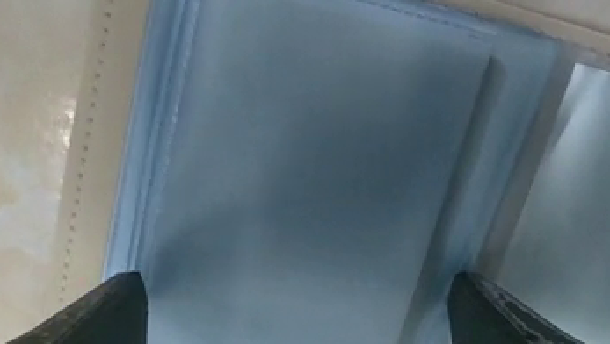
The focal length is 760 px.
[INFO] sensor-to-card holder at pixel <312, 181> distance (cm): 14.8
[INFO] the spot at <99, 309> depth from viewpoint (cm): 11.8
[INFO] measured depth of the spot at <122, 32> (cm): 15.0
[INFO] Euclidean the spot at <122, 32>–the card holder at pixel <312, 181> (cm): 4.7
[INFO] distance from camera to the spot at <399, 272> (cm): 15.0
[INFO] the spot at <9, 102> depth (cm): 15.9
